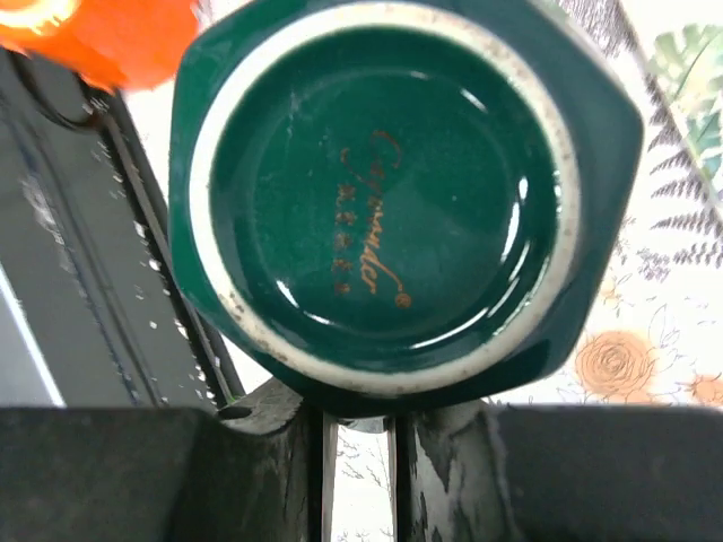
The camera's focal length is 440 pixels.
Q: which one is more distant the spot at pixel (363,435) or the spot at pixel (512,281)
a. the spot at pixel (512,281)
b. the spot at pixel (363,435)
A: b
Q: Along the viewing direction, how far away is the spot at pixel (201,98)?
a. 3 in
b. 1 in
A: a
Q: The spot at pixel (201,98) is how far from the spot at pixel (145,241)?
a. 11 in
b. 5 in
A: a
